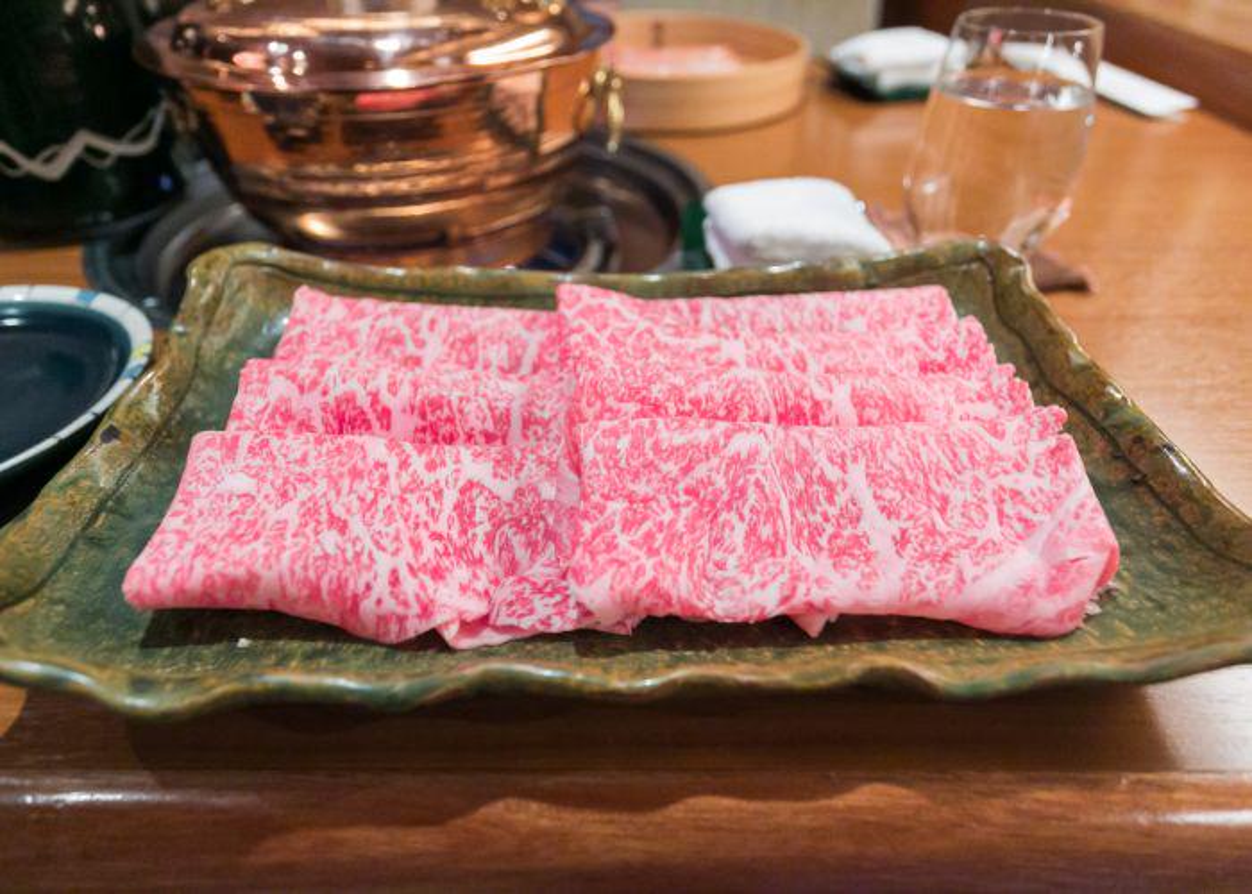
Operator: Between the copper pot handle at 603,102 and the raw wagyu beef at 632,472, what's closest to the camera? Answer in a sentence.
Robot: Between the raw wagyu beef at 632,472 and the copper pot handle at 603,102, the nearer to the camera turns out to be the raw wagyu beef.
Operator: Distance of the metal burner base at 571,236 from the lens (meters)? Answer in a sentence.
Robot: The distance from the camera to the metal burner base at 571,236 is 0.537 m.
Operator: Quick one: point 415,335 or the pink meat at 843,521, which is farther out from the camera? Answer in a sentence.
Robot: In this photo, of the pink meat at 843,521 and point 415,335, the more distant one is point 415,335.
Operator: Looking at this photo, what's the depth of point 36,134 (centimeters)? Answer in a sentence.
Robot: Seen from the camera, point 36,134 lies at a depth of 46.8 cm.
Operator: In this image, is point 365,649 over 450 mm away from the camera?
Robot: No
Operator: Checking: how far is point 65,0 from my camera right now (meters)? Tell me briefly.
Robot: The distance from the camera to point 65,0 is 0.447 m.
